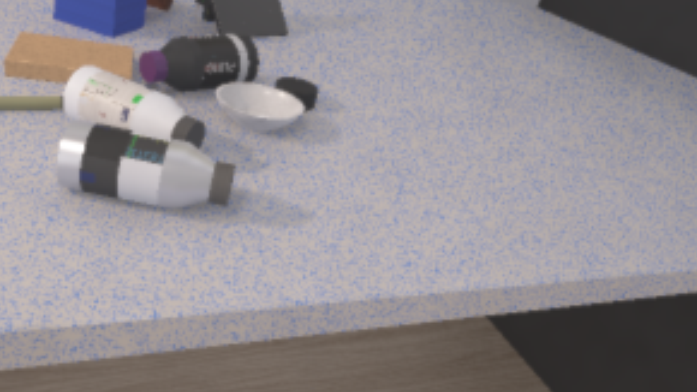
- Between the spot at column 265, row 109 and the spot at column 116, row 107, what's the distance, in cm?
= 17
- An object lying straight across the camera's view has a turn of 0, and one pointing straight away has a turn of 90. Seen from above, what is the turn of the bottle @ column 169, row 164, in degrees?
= 2
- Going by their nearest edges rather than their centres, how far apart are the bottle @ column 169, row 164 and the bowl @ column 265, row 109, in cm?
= 11
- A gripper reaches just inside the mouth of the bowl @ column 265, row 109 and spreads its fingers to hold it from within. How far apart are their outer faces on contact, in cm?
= 8
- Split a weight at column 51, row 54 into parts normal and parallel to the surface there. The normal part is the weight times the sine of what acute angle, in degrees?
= 89
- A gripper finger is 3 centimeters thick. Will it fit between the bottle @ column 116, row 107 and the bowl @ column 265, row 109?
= yep
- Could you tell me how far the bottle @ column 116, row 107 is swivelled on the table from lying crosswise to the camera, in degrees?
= 21
